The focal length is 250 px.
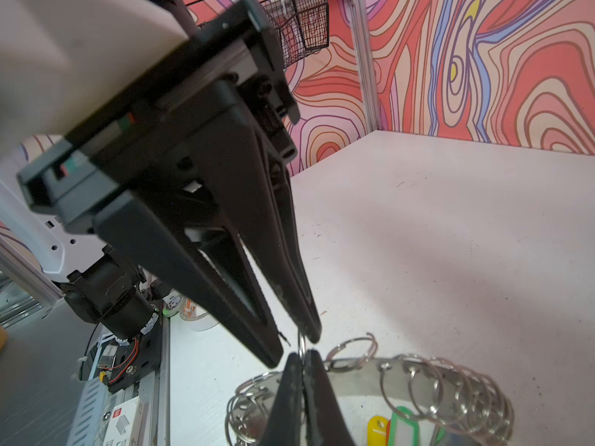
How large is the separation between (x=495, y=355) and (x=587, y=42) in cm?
47.9

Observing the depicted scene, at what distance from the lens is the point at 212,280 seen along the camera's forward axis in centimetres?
9.4

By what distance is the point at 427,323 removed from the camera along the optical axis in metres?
0.281

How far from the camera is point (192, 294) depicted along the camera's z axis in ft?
0.311

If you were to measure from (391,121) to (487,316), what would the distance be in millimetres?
673

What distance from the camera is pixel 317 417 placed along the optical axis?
2.51 inches

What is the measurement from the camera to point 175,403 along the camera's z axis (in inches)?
12.24

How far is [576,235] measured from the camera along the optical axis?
0.305 meters

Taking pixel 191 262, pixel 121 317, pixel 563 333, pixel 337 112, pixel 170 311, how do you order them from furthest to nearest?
pixel 337 112 > pixel 170 311 > pixel 121 317 > pixel 563 333 > pixel 191 262

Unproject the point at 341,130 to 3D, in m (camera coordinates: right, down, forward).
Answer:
(0.144, -0.284, 0.815)

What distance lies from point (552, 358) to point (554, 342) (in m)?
0.016

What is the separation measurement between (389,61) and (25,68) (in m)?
0.828

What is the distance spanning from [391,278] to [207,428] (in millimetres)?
277

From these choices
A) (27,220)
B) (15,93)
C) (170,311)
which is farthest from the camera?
(170,311)

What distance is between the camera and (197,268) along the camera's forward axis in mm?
90

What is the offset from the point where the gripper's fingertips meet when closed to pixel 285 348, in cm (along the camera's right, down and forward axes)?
(-1.7, 9.7, 22.1)

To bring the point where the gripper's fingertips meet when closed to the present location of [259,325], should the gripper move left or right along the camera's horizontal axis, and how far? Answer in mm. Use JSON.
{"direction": "left", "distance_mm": 18}

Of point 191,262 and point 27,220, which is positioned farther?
point 27,220

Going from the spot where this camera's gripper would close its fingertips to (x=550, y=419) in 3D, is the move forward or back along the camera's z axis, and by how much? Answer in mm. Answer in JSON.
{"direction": "forward", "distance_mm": 97}

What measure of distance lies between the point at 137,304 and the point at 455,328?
1.461 ft

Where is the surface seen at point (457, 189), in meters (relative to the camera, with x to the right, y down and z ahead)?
(0.291, -0.057, 0.447)

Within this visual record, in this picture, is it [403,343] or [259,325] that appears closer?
[259,325]

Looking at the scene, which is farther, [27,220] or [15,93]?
[27,220]

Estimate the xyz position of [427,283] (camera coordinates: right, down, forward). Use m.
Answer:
(0.168, 0.073, 0.321)

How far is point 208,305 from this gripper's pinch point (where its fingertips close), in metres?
0.042

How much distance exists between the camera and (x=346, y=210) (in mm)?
518

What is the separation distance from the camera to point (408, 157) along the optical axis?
23.76 inches
